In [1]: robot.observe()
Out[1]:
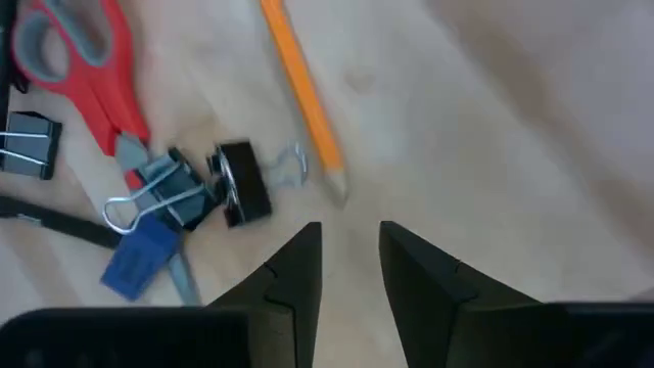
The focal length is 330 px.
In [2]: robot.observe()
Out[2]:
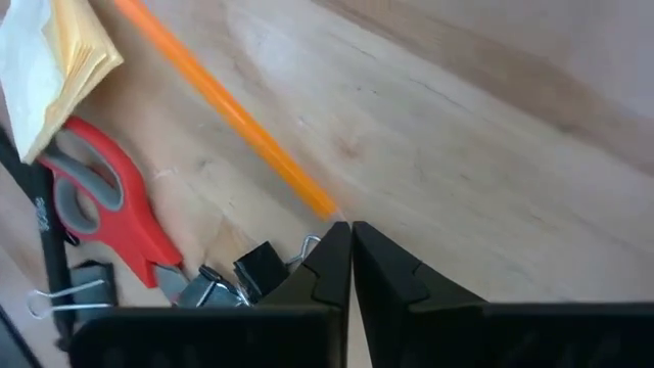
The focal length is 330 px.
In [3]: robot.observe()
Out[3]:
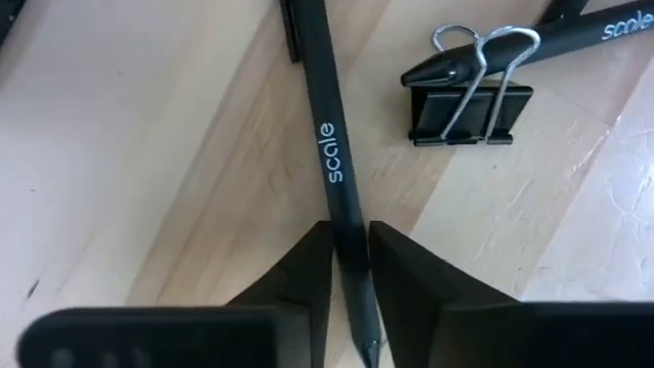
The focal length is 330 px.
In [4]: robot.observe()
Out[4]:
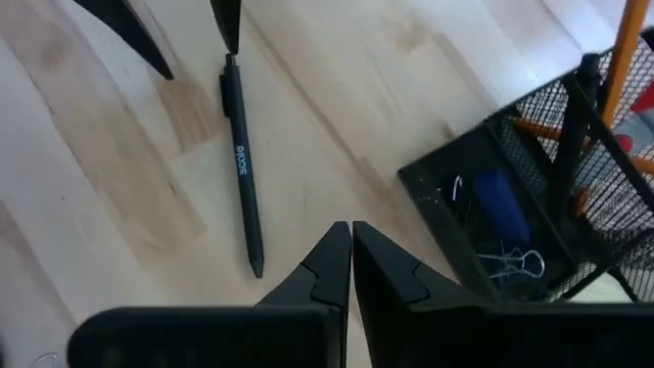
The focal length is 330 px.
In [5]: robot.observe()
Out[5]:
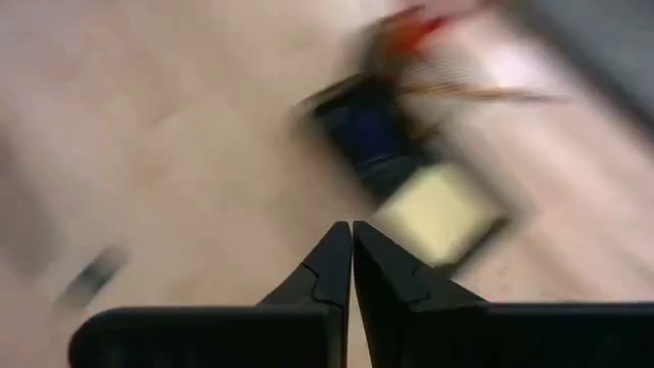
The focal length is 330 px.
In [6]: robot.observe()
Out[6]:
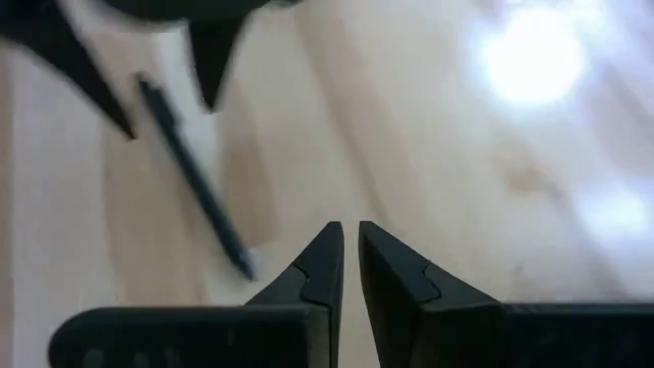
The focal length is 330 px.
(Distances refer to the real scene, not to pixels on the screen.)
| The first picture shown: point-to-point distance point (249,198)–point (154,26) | 93 millimeters. |
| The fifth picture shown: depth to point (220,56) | 365 millimeters. |
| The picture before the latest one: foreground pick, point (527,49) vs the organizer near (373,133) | The organizer near (373,133). |
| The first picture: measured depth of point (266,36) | 131 millimeters. |
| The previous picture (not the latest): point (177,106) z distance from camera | 338 millimeters. |
